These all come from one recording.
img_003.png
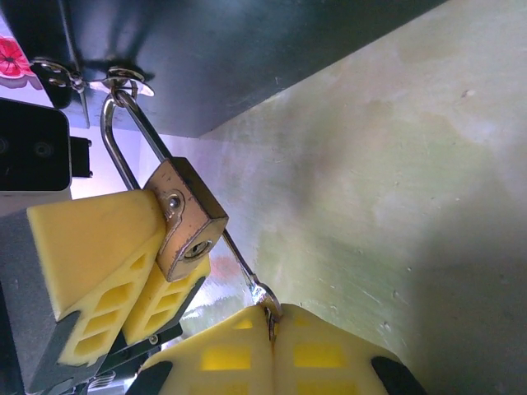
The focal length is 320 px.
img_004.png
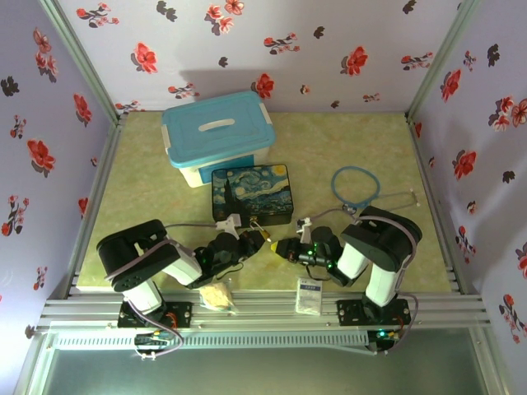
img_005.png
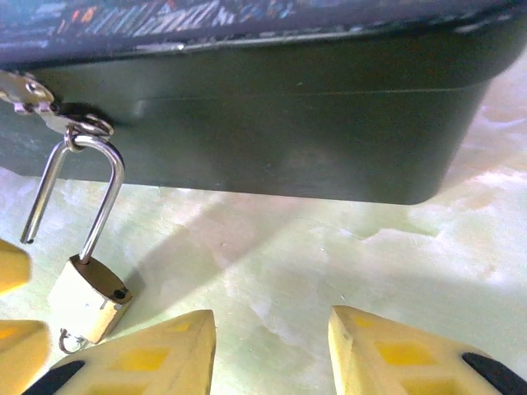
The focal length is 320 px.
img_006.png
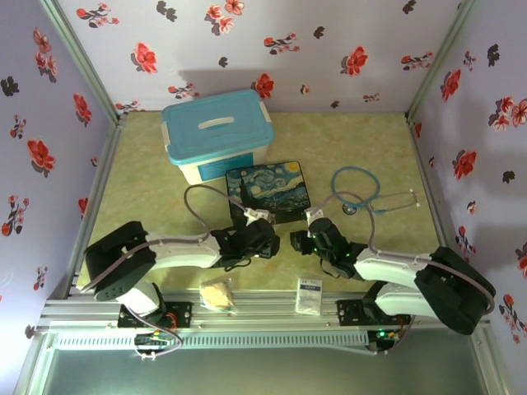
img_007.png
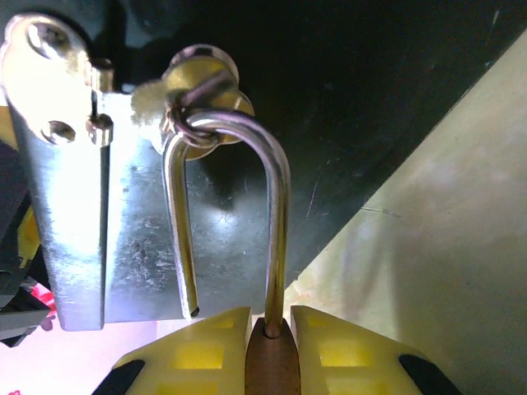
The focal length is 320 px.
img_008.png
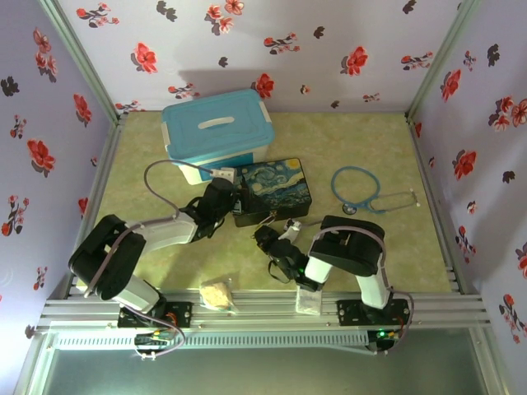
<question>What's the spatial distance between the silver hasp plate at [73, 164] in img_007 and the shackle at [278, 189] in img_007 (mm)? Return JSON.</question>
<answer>{"estimate_mm": 45}</answer>
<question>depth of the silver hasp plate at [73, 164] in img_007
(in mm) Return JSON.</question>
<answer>{"estimate_mm": 69}</answer>
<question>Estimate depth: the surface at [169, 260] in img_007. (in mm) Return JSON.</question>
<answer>{"estimate_mm": 109}</answer>
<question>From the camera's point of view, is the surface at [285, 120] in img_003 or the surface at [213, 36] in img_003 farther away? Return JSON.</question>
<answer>{"estimate": "surface at [285, 120] in img_003"}</answer>
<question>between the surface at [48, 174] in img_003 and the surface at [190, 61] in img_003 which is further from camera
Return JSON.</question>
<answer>{"estimate": "surface at [48, 174] in img_003"}</answer>
